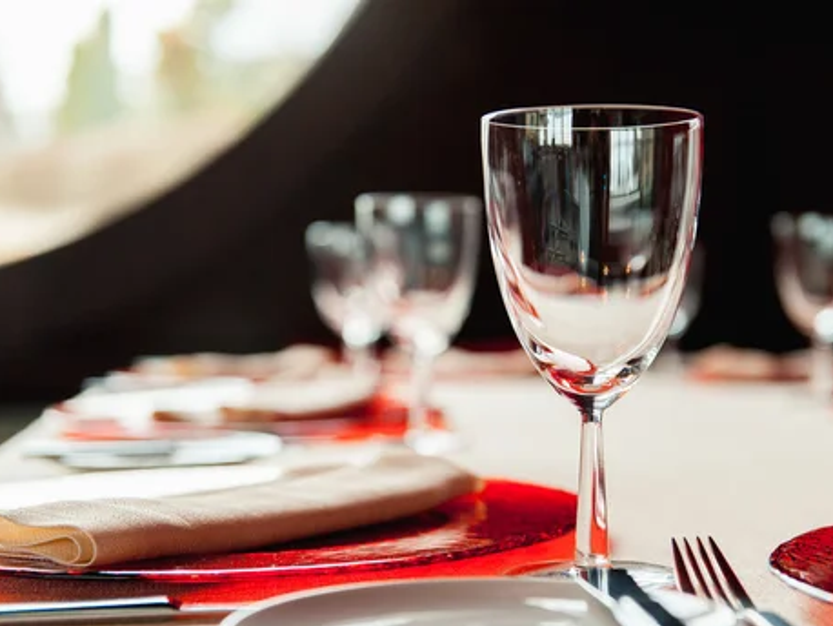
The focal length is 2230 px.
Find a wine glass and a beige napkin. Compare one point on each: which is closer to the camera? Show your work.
Wine glass: pixel (592, 262), depth ~ 92.9 cm
Beige napkin: pixel (282, 401), depth ~ 153.1 cm
Comparison: 92.9 < 153.1
Answer: wine glass
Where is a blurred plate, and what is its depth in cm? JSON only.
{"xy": [157, 452], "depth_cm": 127.9}
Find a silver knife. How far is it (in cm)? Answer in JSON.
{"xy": [652, 625], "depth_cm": 81.0}
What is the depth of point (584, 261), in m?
0.929
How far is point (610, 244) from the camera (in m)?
0.927
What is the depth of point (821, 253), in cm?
179.0
